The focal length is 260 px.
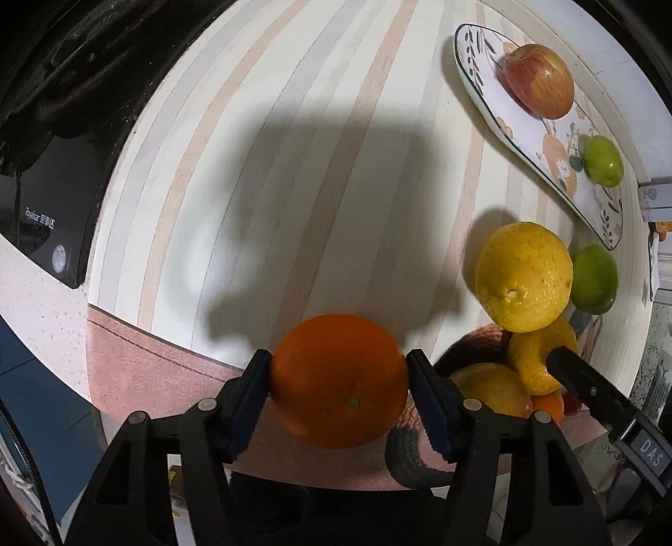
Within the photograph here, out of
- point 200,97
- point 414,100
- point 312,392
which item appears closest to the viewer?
point 312,392

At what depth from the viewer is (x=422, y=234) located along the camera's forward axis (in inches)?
5.60

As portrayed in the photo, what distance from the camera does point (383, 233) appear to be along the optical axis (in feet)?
0.455

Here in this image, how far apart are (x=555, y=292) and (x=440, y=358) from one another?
84mm

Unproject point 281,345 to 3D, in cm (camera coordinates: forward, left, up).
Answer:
(10.5, 2.4, -2.5)

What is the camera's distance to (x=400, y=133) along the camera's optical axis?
0.135 meters

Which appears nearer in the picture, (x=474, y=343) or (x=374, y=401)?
(x=374, y=401)

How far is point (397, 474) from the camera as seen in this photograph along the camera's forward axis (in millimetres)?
157

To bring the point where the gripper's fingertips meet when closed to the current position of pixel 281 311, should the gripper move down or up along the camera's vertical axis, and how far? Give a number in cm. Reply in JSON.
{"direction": "up", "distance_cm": 2.1}

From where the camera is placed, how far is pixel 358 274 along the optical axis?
0.455ft

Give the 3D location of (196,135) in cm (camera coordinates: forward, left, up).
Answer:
(11.6, 8.4, 8.9)

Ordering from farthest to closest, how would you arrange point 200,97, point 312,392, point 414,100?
point 414,100 > point 200,97 > point 312,392

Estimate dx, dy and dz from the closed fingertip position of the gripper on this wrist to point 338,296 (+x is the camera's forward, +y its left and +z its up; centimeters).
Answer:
(0.8, -0.1, 2.9)

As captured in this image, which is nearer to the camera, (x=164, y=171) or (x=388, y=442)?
(x=164, y=171)

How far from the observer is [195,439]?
0.182 ft

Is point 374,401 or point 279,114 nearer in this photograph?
point 374,401

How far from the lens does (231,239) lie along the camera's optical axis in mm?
127

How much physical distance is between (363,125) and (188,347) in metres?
0.165

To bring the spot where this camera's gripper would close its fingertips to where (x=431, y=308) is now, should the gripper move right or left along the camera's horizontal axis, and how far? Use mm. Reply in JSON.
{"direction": "right", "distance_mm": 57}

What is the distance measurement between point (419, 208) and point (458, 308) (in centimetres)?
6.6

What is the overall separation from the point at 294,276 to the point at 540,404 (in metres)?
0.198

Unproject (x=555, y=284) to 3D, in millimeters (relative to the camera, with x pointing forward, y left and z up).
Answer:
(93, -106, 1)

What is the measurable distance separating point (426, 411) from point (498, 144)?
188 millimetres

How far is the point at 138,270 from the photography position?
0.389 ft

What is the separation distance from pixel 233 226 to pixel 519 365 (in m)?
0.197

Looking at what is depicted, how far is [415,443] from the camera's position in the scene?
156mm

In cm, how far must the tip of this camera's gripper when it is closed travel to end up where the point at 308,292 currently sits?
3.5
